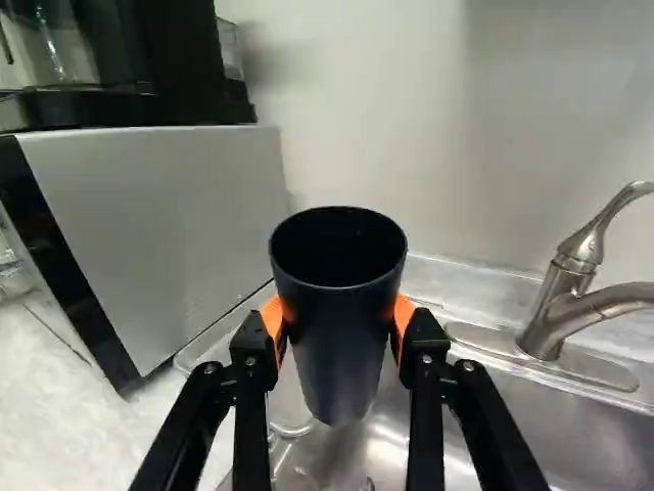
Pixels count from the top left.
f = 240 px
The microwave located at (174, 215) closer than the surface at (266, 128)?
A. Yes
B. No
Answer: A. Yes
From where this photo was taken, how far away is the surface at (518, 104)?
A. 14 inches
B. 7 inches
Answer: A. 14 inches
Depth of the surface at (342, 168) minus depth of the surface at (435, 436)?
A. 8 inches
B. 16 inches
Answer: B. 16 inches
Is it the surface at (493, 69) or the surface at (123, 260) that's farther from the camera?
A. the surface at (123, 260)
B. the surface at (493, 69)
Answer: B. the surface at (493, 69)
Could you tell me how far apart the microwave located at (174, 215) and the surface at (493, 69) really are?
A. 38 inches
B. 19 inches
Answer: B. 19 inches
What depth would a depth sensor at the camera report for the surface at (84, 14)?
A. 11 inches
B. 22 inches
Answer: A. 11 inches
